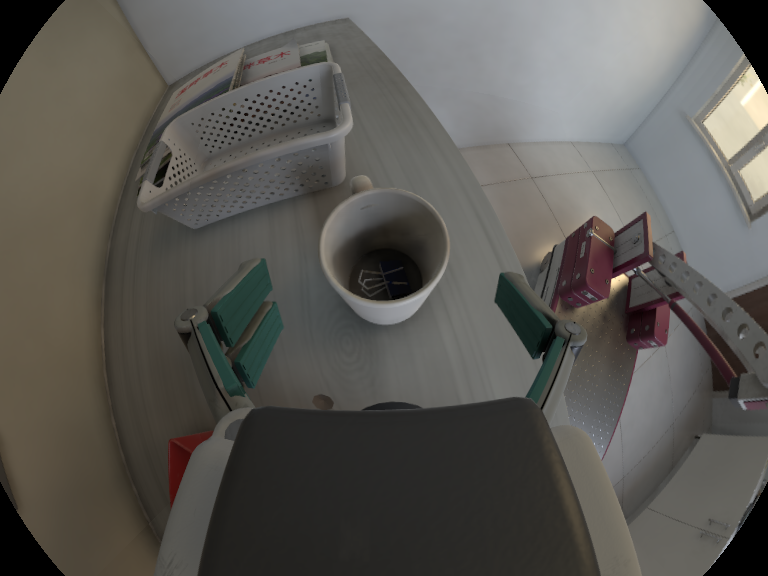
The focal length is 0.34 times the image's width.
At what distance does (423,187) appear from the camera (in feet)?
0.892

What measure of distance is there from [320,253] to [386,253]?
0.104 meters

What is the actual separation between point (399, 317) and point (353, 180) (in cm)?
10.7

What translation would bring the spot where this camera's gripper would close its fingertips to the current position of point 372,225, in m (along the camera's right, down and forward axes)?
(-0.010, -0.051, 0.068)

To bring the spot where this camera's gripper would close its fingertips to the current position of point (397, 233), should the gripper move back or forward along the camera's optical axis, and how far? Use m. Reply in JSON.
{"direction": "forward", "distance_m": 0.080}

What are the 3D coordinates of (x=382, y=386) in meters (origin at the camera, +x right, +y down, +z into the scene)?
(-0.001, 0.087, 0.219)

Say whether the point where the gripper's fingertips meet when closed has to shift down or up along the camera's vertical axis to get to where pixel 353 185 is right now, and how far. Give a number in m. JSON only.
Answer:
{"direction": "up", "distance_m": 0.075}

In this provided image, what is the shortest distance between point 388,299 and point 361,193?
10.3 cm

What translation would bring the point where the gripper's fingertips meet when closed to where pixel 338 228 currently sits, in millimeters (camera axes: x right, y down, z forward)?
(-32, -42, 38)

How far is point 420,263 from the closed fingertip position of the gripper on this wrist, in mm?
102

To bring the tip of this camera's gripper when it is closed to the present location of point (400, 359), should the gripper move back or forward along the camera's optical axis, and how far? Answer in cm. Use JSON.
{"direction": "forward", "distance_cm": 9.2}

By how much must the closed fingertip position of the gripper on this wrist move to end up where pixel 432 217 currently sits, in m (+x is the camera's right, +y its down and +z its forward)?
(0.030, -0.046, 0.026)

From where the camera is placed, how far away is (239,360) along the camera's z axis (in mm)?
95

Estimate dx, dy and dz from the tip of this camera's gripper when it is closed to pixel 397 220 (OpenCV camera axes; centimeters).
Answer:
(0.9, -5.3, 6.0)

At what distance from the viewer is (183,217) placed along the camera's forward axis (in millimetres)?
230

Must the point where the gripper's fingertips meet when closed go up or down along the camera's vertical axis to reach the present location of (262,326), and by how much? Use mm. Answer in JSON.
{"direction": "down", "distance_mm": 17}

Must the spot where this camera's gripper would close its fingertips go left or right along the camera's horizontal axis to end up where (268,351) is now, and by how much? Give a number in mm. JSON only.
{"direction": "left", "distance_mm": 60}

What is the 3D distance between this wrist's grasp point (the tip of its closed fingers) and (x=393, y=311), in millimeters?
27

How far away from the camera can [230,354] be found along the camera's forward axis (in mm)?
98

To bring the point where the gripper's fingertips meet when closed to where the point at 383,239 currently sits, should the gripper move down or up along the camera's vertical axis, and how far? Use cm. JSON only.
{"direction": "up", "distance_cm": 4.4}
